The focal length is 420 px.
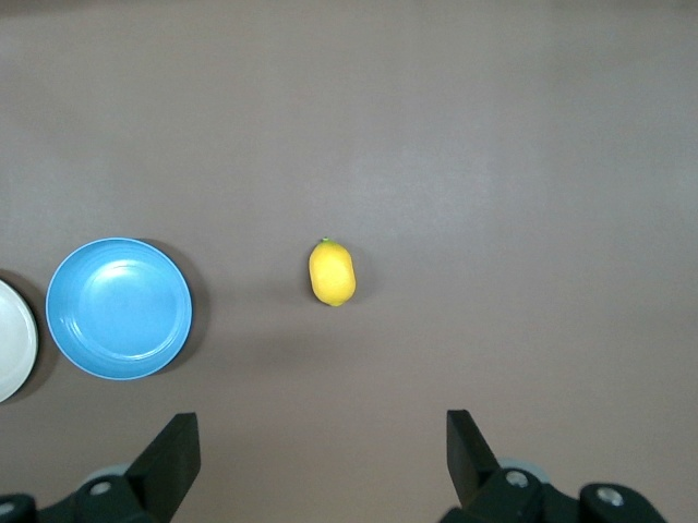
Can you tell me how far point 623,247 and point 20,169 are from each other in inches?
34.07

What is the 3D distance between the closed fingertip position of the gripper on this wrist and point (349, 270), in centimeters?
38.8

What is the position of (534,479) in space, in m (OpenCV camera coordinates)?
(0.046, 0.054, 0.104)

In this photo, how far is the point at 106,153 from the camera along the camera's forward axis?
0.59 metres

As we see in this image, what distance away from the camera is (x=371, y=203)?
0.60 metres

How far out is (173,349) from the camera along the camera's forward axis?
58.1 centimetres

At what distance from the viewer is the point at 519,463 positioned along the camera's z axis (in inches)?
24.49

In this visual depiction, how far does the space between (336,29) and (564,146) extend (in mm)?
361

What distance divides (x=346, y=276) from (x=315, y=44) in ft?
1.07

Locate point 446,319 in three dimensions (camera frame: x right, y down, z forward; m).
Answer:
(0.137, 0.082, 0.609)

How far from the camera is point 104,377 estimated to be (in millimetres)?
576

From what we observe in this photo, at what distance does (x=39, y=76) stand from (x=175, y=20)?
203 mm

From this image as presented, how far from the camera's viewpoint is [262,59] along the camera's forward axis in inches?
22.95

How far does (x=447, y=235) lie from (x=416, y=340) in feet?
0.52

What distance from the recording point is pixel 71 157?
585 millimetres

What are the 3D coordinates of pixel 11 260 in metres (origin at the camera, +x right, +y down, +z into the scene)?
(-0.482, -0.003, 0.592)

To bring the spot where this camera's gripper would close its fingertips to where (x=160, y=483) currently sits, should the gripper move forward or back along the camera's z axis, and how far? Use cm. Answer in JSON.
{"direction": "back", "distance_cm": 4.4}

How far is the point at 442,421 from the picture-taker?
617mm

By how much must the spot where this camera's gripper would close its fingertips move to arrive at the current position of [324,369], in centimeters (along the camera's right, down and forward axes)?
(-2.8, 9.4, 44.6)

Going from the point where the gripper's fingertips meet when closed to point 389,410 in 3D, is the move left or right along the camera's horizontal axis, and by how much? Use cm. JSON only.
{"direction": "right", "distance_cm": 6.7}

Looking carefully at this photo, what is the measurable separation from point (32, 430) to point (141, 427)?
0.16 metres

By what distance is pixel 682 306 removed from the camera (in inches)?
24.18
